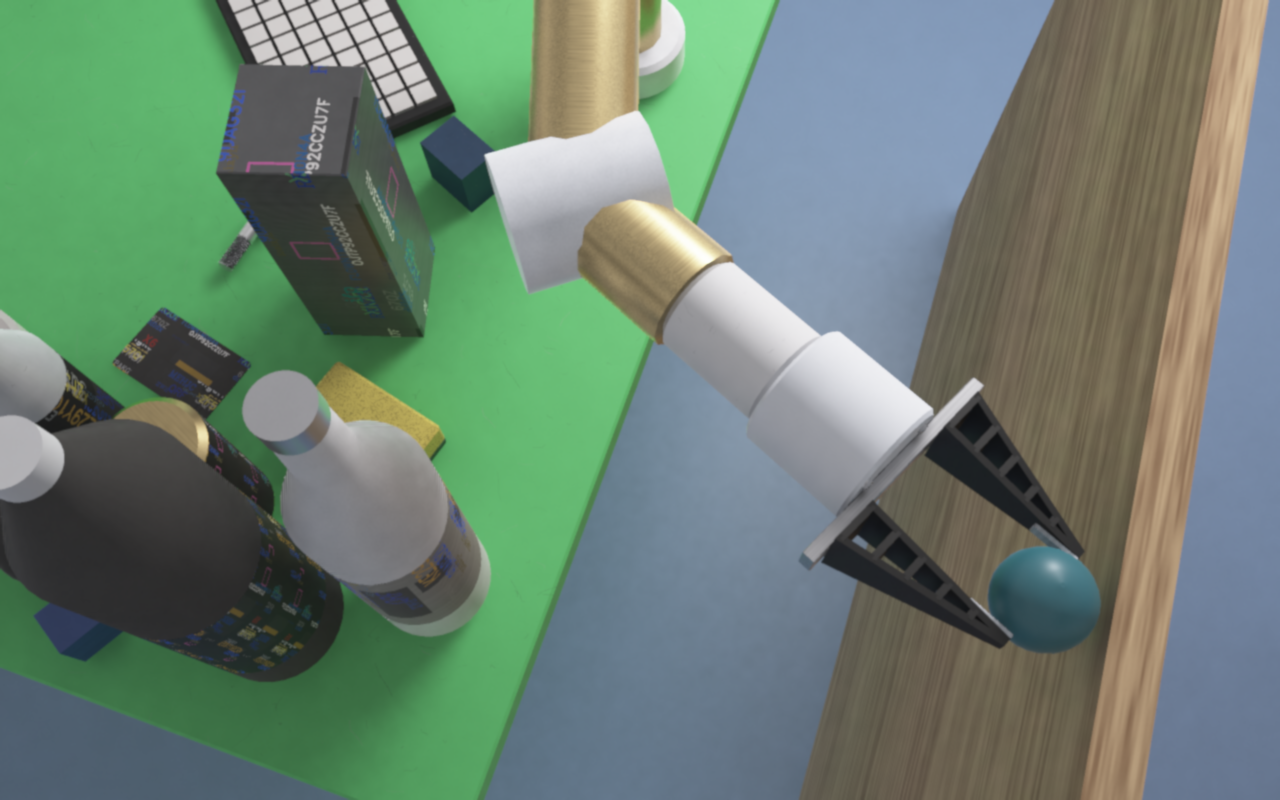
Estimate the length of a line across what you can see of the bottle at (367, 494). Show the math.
Real size ≈ 7.4 cm
Edge pixels: (314, 561), (413, 439)
Size in the image = √((413 − 314)² + (561 − 439)²) = 157 px
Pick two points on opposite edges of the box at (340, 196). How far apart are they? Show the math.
Real size ≈ 10.3 cm
Edge pixels: (254, 230), (405, 172)
Size in the image = √((405 − 254)² + (230 − 172)²) = 162 px
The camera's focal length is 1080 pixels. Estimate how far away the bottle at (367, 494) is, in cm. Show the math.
Distance = focal length × real size / size in the image = 1080 × 7.4 / 157 = 50.9 cm
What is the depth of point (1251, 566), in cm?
133.4
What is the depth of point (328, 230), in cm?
63.6
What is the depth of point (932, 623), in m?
0.751
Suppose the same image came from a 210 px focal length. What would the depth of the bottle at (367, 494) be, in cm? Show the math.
Distance = focal length × real size / size in the image = 210 × 7.4 / 157 = 9.9 cm
